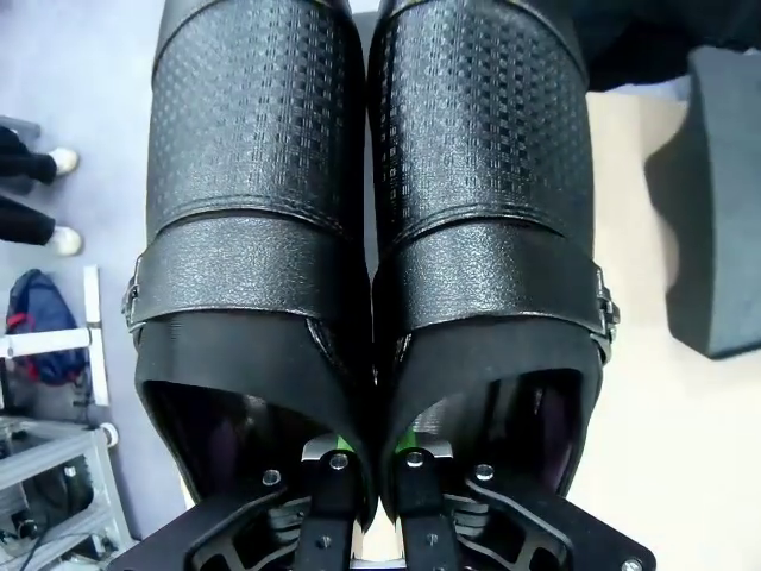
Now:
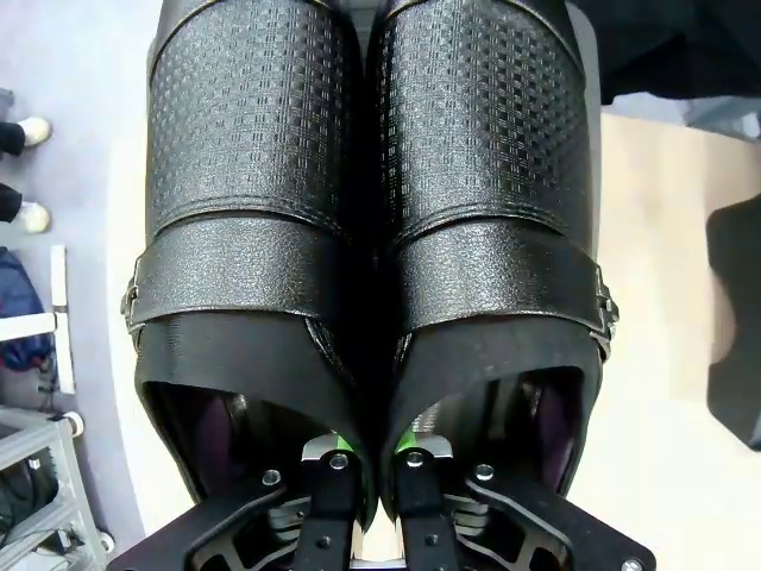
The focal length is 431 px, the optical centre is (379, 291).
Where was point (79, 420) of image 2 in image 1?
[113, 431]
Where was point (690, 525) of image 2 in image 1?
[674, 452]
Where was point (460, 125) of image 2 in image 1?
moved
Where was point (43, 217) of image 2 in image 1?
[75, 240]
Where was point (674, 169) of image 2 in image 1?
[610, 129]
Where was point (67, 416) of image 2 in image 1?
[102, 427]
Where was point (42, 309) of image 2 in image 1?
[75, 326]
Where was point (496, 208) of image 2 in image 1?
moved
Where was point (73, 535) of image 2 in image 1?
[107, 542]
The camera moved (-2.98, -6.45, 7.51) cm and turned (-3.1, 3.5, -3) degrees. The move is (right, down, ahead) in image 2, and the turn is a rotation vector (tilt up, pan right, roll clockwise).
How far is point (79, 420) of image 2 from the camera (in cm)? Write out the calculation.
Same point in image 1: (113, 431)
Lens distortion: too large to triangulate
Estimated depth ≈ 119.6 cm
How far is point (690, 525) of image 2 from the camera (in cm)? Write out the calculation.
Same point in image 1: (674, 452)
Lens distortion: too large to triangulate
Estimated depth ≈ 28.3 cm
